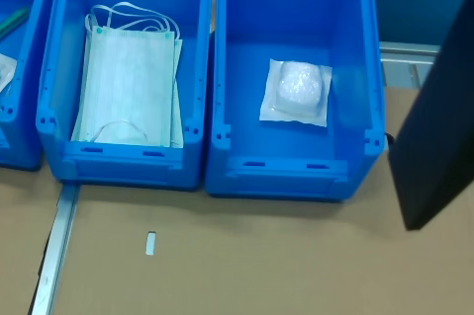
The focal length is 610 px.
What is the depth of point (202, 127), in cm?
53.6
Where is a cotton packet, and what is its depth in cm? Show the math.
Location: (299, 85)
Endpoints: (265, 89), (327, 96)
Size in the image = sqrt((327 - 265)^2 + (96 - 89)^2) = 62 px
True size: about 6.7 cm
Depth = focal length * true size / size in the image = 610 * 6.7 / 62 = 65.9 cm
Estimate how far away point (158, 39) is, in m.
0.70
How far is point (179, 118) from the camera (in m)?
0.66
